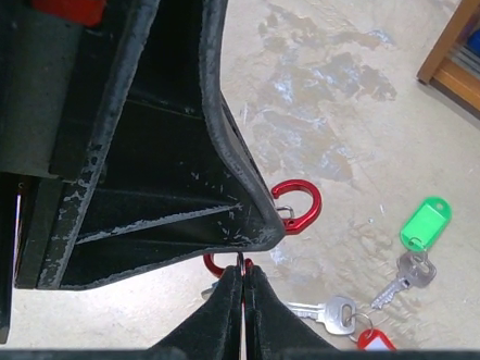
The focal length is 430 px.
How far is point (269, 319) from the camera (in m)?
0.094
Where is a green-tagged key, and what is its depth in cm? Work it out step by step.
Pixel: (430, 218)
Endpoints: (413, 214), (439, 235)
Span in pixels = sqrt((439 - 413)**2 + (235 - 214)**2) = 33 px
Actual span ~ 2.3 cm
Distance from the camera = focal length * actual span / span in pixels = 430 * 2.3 / 33 = 30.0 cm
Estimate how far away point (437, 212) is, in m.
0.301
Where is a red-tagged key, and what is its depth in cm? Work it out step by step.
Pixel: (373, 339)
Endpoints: (357, 339), (389, 339)
Span in pixels = 389 - 357 = 32 px
Actual span ~ 2.0 cm
Distance from the camera = focal length * actual span / span in pixels = 430 * 2.0 / 32 = 26.9 cm
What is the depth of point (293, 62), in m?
0.344
